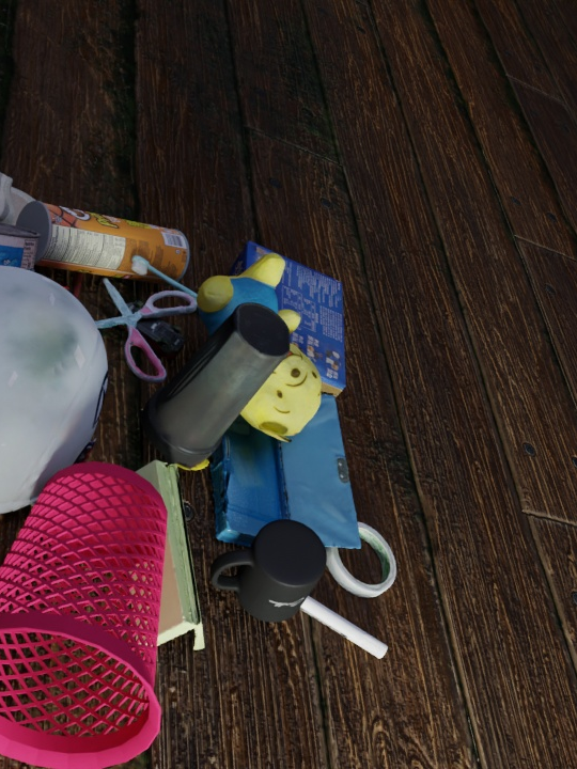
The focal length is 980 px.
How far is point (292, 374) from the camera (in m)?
1.121
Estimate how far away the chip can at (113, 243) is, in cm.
121.1
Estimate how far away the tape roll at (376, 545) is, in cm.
116.6
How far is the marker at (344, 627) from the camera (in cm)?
108.9
